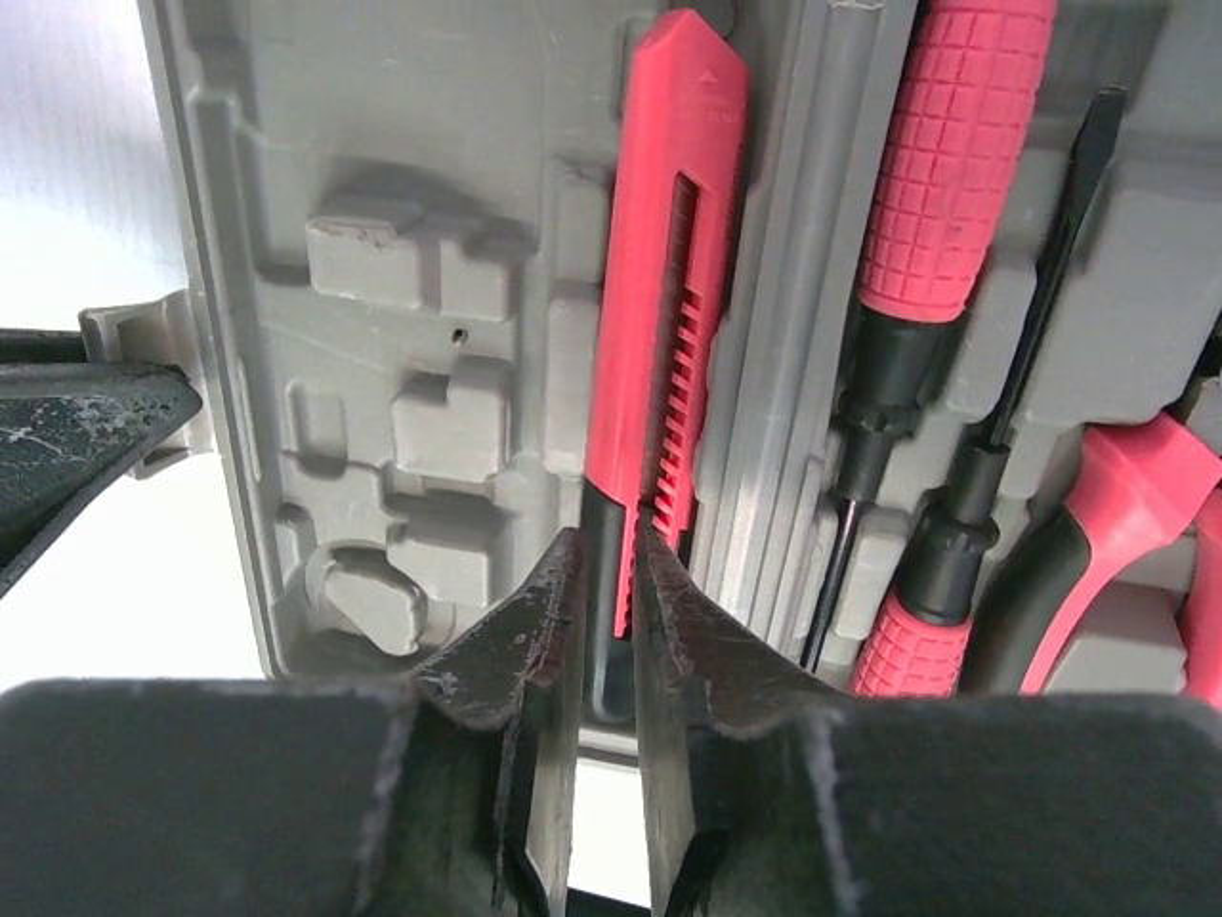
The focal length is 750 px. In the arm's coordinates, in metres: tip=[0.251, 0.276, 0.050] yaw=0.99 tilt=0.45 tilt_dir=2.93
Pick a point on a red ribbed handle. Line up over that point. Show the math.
Red ribbed handle: at (909, 658)
Spot straight below the gripper: (619, 501)
Offset right in the picture ≈ 0.069 m
Offset up in the picture ≈ -0.035 m
Picture right, in the arm's axes = (cos(yaw), sin(yaw)) = (cos(0.99), sin(0.99)) = (0.549, 0.836)
Picture up, in the arm's axes = (-sin(yaw), cos(yaw)) = (-0.836, 0.549)
Move = offset right × picture right + offset up × picture up = 0.069 × (0.549, 0.836) + (-0.035) × (-0.836, 0.549) = (0.067, 0.038) m
Target = tip + move = (0.251, 0.276) + (0.067, 0.038) = (0.318, 0.314) m
Distance to move = √(0.067² + 0.038²) = 0.077 m
Lined up to begin with (within 0.02 m)? 0.077 ≥ 0.02, so no
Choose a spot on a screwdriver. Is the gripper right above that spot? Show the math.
Screwdriver: at (974, 67)
Spot straight below the gripper: (619, 501)
Offset right in the picture ≈ 0.056 m
Offset up in the picture ≈ 0.084 m
Picture right, in the arm's axes = (cos(yaw), sin(yaw)) = (cos(0.99), sin(0.99)) = (0.549, 0.836)
Picture up, in the arm's axes = (-sin(yaw), cos(yaw)) = (-0.836, 0.549)
Move = offset right × picture right + offset up × picture up = 0.056 × (0.549, 0.836) + 0.084 × (-0.836, 0.549) = (-0.039, 0.093) m
Target = tip + move = (0.251, 0.276) + (-0.039, 0.093) = (0.212, 0.369) m
Distance to move = √((-0.039)² + 0.093²) = 0.101 m
Lined up (within 0.02 m)? 0.101 ≥ 0.02, so no
